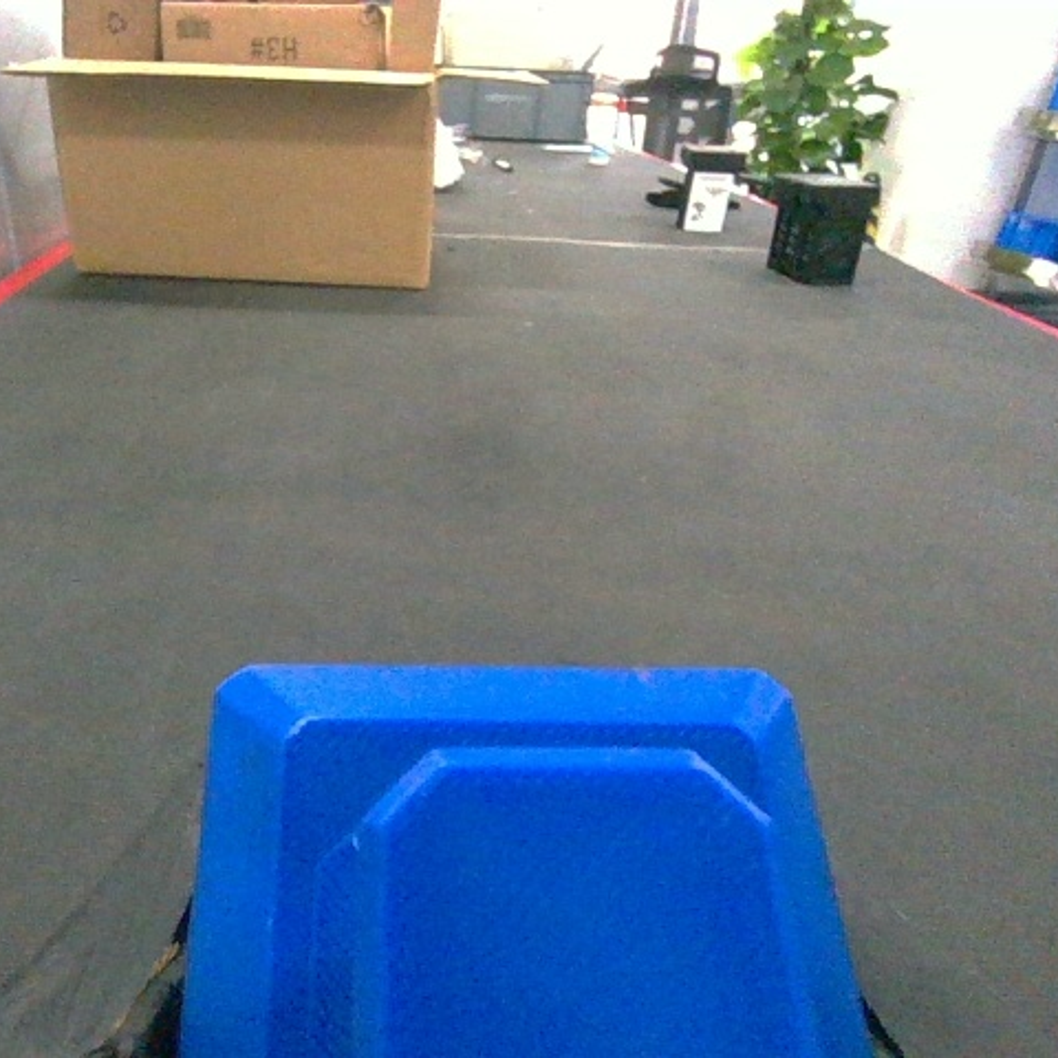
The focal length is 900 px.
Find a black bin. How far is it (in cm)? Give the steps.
Location: (823, 210)
Opposite edges: (818, 282), (828, 175)
Apparent size = √((828 - 818)² + (282 - 175)²) = 107 px
Actual size ≈ 14.3 cm
Distance from the camera = focal length · actual size / apparent size = 900 · 14.3 / 107 = 120.3 cm
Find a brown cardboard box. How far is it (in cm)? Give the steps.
Location: (274, 34)
Opposite edges: (163, 32), (384, 36)
Apparent size = √((384 - 163)² + (36 - 32)²) = 221 px
Actual size ≈ 25.8 cm
Distance from the camera = focal length · actual size / apparent size = 900 · 25.8 / 221 = 105.1 cm
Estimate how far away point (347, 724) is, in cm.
6.6
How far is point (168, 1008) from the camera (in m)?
0.06
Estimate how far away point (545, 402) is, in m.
0.82
